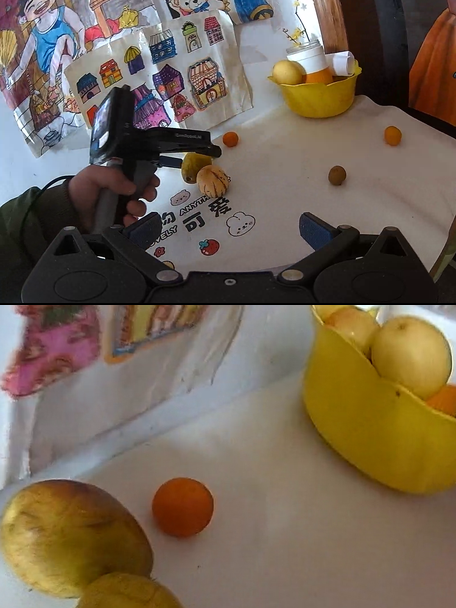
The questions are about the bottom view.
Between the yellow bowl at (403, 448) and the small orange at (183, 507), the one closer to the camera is the small orange.
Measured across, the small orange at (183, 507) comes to 3.3 cm.
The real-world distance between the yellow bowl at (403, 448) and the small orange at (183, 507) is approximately 17.2 cm.
